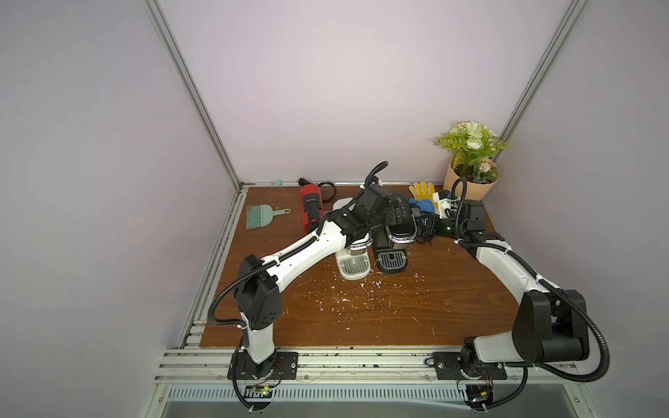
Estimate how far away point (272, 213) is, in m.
1.124
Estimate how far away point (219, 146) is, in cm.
106.9
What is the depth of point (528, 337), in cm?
44.1
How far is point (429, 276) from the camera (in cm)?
93.2
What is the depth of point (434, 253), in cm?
98.7
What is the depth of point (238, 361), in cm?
75.5
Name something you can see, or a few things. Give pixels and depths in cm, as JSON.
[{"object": "red coffee machine", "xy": [312, 199], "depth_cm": 91.3}, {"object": "black power cord", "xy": [301, 181], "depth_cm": 124.2}]
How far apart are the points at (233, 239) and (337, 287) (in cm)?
48.6
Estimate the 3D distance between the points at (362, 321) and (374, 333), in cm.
5.2
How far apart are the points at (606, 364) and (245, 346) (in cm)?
65.7
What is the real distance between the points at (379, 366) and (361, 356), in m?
0.061
